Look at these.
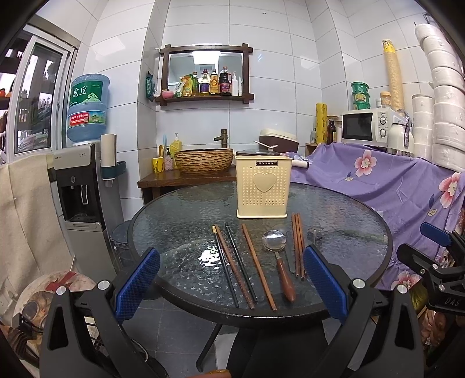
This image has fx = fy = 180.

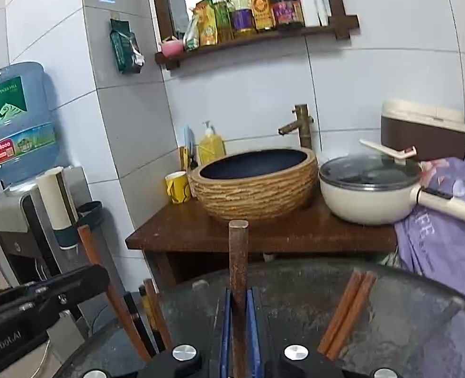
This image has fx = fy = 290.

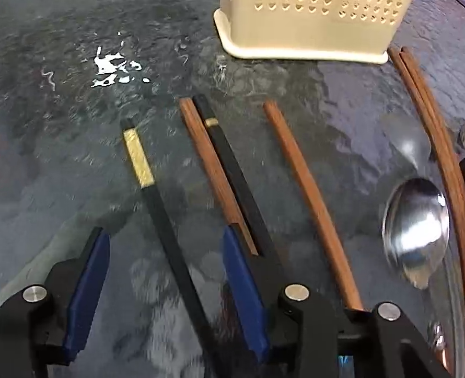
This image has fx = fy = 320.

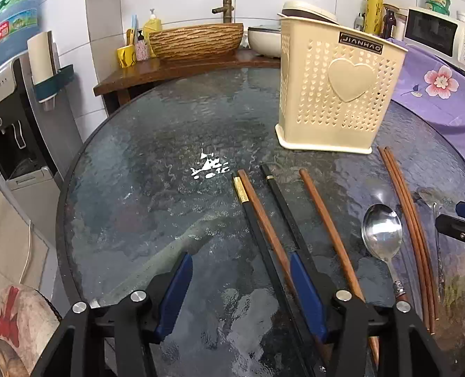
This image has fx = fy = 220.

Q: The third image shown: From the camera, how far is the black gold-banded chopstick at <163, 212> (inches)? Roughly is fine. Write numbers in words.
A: Five inches
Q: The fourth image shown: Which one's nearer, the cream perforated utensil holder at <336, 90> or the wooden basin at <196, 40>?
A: The cream perforated utensil holder
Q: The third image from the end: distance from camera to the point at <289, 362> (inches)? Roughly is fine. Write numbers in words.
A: Three inches
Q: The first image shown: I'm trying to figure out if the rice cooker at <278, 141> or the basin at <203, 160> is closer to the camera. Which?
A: The basin
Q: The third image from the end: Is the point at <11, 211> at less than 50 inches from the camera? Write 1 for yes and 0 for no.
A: 1
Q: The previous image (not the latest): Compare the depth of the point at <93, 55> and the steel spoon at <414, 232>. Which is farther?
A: The point at <93, 55>
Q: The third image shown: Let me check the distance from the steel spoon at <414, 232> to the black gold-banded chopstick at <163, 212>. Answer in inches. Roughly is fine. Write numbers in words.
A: Four inches
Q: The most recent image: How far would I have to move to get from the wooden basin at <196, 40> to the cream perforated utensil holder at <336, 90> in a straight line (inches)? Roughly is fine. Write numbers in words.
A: Twenty-five inches
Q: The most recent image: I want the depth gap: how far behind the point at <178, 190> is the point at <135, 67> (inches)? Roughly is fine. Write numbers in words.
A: Twenty-one inches
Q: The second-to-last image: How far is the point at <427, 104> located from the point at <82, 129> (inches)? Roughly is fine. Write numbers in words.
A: Nine inches
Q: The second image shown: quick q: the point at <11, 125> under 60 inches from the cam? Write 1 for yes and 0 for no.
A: 1
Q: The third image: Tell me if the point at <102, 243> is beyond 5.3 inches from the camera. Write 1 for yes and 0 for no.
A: 0
